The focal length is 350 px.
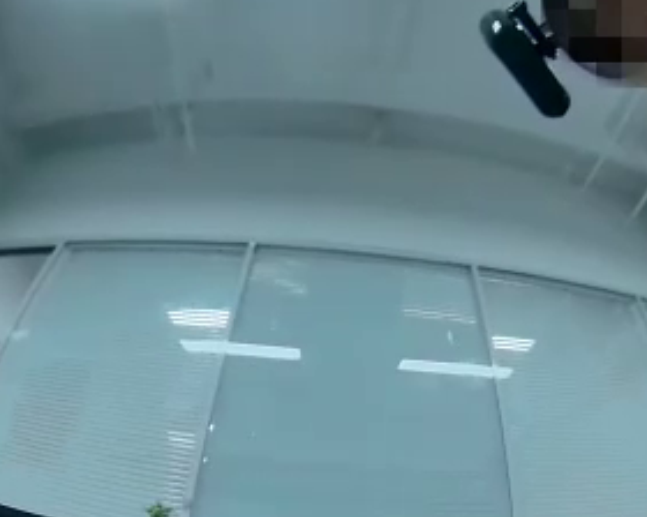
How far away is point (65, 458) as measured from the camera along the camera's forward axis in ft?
3.02

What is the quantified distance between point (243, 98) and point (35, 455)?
2167mm

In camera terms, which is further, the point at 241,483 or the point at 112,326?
the point at 112,326

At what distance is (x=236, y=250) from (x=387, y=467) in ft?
3.88

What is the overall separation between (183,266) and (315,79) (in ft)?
4.38

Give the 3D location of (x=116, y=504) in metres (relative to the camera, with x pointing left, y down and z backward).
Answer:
(0.683, 0.743, -0.825)

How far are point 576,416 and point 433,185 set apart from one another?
1486 mm

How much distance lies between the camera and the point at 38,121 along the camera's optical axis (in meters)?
2.18

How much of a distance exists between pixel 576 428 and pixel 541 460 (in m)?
0.24

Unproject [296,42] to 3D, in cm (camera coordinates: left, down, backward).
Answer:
(14.4, -123.9, -196.6)

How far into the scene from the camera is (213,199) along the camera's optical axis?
193.3 centimetres

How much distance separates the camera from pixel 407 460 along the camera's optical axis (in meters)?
0.98

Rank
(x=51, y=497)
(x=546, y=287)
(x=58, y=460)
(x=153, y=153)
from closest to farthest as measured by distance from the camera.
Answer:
1. (x=51, y=497)
2. (x=58, y=460)
3. (x=546, y=287)
4. (x=153, y=153)

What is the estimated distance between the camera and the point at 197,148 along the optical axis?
7.733 ft

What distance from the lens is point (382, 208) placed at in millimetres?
1916

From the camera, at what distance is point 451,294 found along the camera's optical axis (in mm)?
1521

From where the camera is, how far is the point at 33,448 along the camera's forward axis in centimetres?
93.2

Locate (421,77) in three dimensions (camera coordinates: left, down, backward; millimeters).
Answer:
(-553, -1075, -2017)

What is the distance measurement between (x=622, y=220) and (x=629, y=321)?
1076mm

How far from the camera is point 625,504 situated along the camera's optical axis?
83.7 cm

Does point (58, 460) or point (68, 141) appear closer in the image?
point (58, 460)

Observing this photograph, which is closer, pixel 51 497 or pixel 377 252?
pixel 51 497

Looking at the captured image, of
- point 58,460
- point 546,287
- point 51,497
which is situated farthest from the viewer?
point 546,287
